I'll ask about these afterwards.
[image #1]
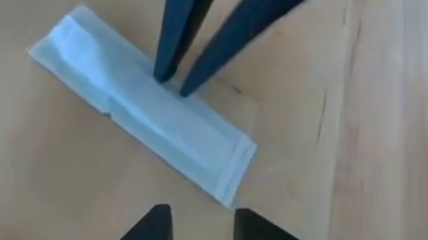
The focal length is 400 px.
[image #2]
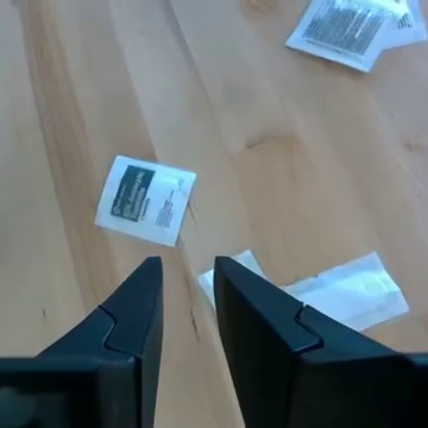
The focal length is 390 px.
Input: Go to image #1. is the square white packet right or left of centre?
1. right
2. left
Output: 2
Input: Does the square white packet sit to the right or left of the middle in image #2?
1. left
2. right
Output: 1
